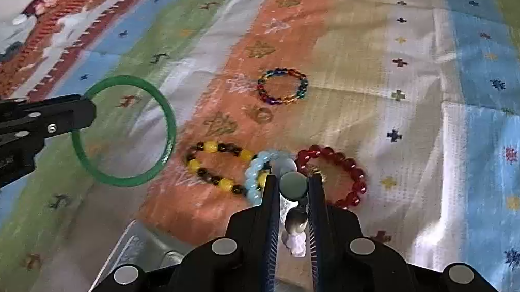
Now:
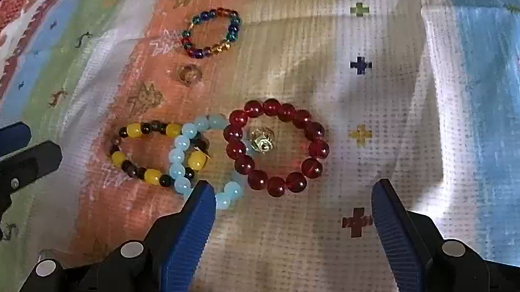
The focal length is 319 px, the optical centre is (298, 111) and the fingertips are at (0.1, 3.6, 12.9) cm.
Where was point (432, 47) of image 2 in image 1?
[445, 131]
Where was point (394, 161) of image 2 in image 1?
[409, 204]
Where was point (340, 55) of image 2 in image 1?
[380, 126]
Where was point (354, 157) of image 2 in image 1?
[382, 197]
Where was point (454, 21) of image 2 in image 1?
[464, 115]
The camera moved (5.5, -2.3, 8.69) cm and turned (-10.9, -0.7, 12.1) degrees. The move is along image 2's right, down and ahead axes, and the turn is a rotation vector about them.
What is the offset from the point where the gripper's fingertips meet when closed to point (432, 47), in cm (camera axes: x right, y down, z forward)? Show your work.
Match in image 1: (445, 131)
Lens distortion: too large to triangulate
Depth ≈ 22.7 cm
Right of the camera ≈ 10.3 cm
Down from the camera ≈ -5.0 cm
From the fingertips = (right, down, depth) - fingertips = (10.3, -5.0, 22.7) - (0.1, 3.6, 12.9) = (10.2, -8.6, 9.8) cm
Between the fingers? no
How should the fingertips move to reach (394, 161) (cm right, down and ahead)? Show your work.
Match in image 1: (409, 204)
Lens distortion: too large to triangulate
Depth ≈ 19.6 cm
Right of the camera ≈ 6.2 cm
Down from the camera ≈ 3.2 cm
From the fingertips = (right, down, depth) - fingertips = (6.2, 3.2, 19.6) - (0.1, 3.6, 12.9) = (6.1, -0.4, 6.7) cm
Between the fingers? no
